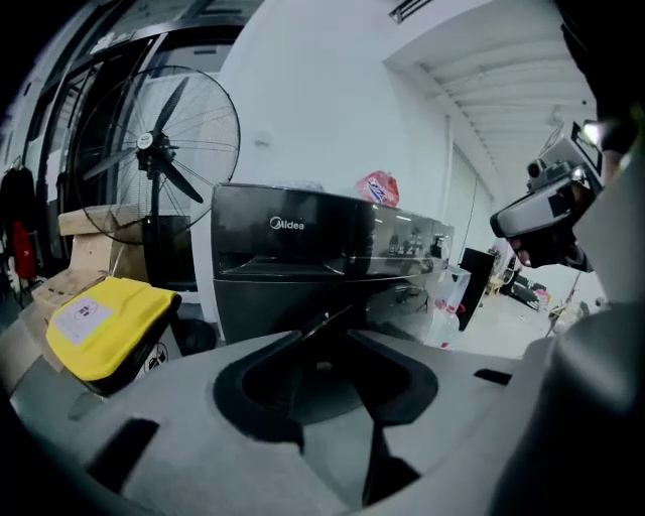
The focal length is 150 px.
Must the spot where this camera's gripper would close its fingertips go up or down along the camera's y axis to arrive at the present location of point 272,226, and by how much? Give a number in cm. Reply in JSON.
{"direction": "up", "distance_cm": 9.5}

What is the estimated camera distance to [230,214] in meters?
0.18

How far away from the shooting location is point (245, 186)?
17.6 cm

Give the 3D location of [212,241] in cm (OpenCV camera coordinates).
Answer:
(-15.1, -2.1, 18.2)

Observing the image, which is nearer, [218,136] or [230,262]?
[230,262]

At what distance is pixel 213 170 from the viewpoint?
1.711 ft

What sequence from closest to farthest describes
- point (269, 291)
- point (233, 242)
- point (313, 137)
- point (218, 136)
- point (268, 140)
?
1. point (233, 242)
2. point (269, 291)
3. point (218, 136)
4. point (268, 140)
5. point (313, 137)

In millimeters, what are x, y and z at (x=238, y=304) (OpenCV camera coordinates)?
(-131, 76, 216)

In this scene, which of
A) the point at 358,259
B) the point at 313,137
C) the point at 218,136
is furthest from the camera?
the point at 313,137

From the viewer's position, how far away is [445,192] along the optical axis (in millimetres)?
1467

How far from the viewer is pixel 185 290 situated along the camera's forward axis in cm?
111.5

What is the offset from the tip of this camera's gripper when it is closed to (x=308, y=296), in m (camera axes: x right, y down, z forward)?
(-0.029, 0.012, 0.133)

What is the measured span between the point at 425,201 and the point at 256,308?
5.815ft

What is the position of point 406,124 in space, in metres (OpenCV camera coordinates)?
(0.779, -1.222, 1.027)

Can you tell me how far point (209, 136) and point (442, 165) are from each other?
7.106ft

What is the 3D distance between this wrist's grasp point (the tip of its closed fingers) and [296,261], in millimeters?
130

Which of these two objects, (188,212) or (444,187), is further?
(444,187)

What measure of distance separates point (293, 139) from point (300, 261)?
0.94 m

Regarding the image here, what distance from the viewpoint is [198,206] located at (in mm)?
586

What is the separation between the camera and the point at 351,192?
0.56 m

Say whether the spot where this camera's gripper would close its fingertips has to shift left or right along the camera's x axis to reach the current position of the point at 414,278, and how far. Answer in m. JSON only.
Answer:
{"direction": "right", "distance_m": 0.212}

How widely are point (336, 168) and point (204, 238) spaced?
946 millimetres

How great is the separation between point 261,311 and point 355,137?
1218 mm

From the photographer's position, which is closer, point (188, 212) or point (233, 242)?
point (233, 242)

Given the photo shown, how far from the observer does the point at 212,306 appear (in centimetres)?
89.8

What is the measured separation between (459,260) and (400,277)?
2686 millimetres

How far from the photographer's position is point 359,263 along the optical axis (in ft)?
0.83
